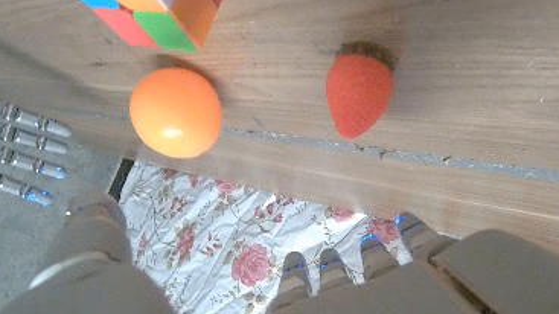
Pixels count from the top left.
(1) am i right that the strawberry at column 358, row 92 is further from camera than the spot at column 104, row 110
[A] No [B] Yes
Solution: A
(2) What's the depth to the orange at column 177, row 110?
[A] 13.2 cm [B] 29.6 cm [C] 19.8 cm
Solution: B
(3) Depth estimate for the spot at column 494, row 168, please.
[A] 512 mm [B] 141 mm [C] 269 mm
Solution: C
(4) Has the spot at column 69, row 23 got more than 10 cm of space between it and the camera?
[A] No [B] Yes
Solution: B
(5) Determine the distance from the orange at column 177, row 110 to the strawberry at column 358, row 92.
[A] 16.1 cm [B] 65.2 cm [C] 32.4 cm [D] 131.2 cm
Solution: A
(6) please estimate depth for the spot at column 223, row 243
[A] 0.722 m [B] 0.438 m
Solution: A
